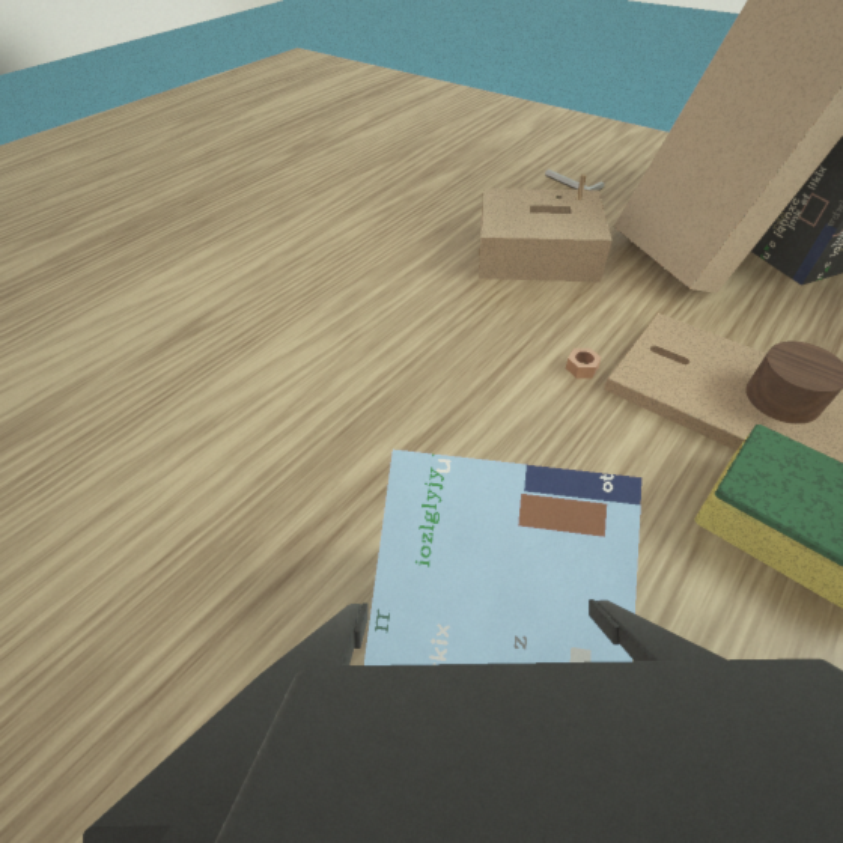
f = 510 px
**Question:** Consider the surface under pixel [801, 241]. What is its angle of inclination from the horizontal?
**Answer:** 90°

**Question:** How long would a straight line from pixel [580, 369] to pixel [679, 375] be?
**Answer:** 62 millimeters

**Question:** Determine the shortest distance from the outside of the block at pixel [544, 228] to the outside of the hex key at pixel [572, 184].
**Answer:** 65 millimeters

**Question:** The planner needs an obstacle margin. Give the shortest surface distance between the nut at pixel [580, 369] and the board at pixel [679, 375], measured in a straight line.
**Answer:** 11 millimeters

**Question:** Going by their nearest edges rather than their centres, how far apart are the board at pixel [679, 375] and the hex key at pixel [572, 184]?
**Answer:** 199 millimeters

